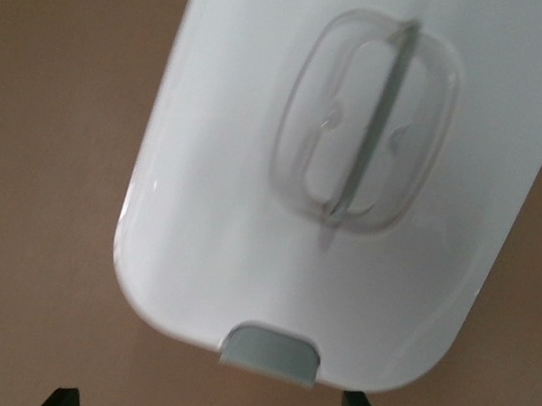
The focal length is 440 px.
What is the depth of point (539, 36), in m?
0.26
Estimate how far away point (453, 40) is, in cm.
25.8
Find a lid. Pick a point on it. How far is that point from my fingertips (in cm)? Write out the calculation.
Where the fingertips would meet: at (212, 401), depth ~ 16.4 cm
Lid: at (248, 251), depth ~ 27.6 cm
Forward = object depth - fingertip depth = 27.6 - 16.4 = 11.2 cm
Right of the fingertips ~ 1.6 cm
Down from the fingertips ~ -5.2 cm
Total distance = sqrt(forward**2 + right**2 + down**2) = sqrt(11.2**2 + 1.6**2 + (-5.2)**2) = 12.5 cm
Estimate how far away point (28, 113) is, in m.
0.39
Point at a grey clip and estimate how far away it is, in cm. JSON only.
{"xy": [264, 352], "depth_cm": 28.9}
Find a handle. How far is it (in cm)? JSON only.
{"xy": [367, 143], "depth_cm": 26.7}
